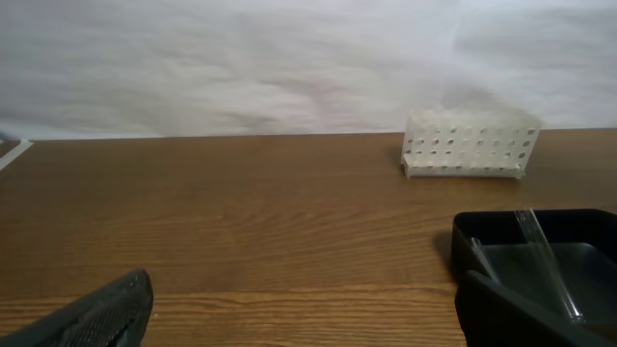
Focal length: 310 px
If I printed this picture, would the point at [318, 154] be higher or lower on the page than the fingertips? higher
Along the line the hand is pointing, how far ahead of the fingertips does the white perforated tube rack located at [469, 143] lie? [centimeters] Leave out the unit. 36.7
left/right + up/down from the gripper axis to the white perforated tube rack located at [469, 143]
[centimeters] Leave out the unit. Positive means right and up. 23.7, -8.7
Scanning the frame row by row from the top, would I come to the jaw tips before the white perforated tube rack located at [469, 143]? no
